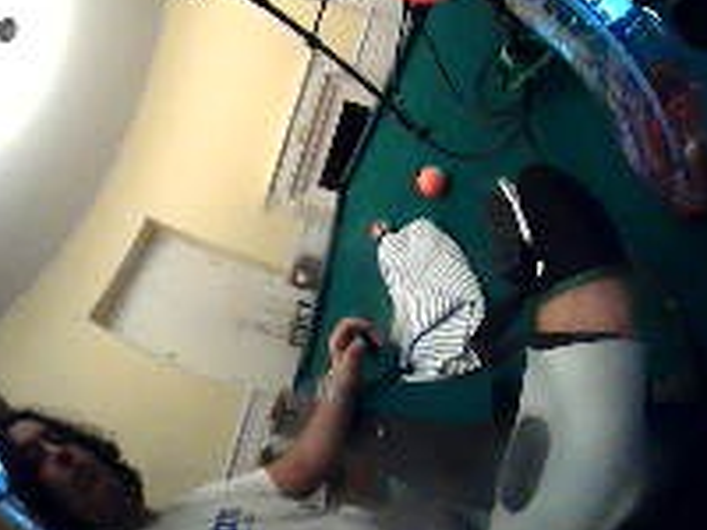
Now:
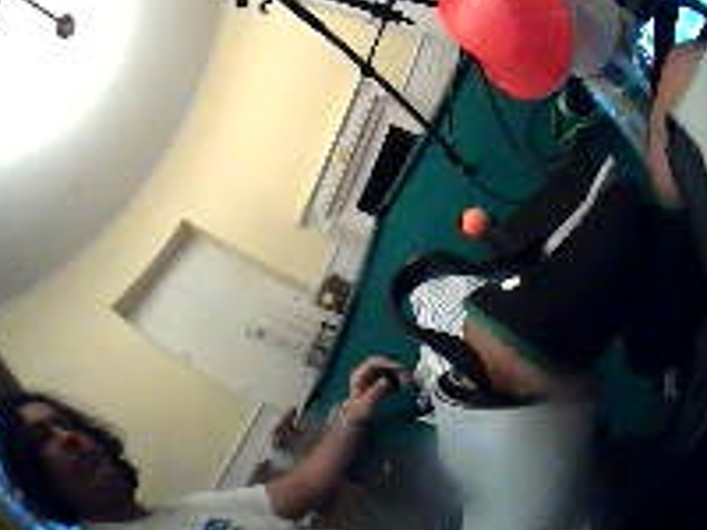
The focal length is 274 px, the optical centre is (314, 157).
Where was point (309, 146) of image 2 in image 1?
[265, 129]
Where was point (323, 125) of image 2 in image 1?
[277, 106]
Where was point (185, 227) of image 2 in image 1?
[149, 225]
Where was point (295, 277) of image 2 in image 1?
[265, 261]
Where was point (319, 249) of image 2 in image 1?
[287, 229]
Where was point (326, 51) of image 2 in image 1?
[271, 26]
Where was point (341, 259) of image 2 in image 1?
[308, 237]
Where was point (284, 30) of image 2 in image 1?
[228, 10]
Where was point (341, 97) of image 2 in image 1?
[292, 76]
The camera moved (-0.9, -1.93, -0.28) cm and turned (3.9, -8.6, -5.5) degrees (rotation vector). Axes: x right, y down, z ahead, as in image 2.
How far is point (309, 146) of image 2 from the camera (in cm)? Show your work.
Same point in image 1: (265, 129)
Lens distortion: small
Without the rotation = (265, 129) rotated by (-3.9, 8.6, 5.5) degrees = (309, 146)
Parallax in x = 309 - 309 = 0 px, too small to triangulate
Depth by eye: about 304.3 cm
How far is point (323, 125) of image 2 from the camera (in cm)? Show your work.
Same point in image 1: (277, 106)
Lens distortion: small
Without the rotation = (277, 106) rotated by (-3.9, 8.6, 5.5) degrees = (323, 124)
Parallax in y = 124 - 125 = -1 px, too small to triangulate
Depth by eye: about 304.8 cm
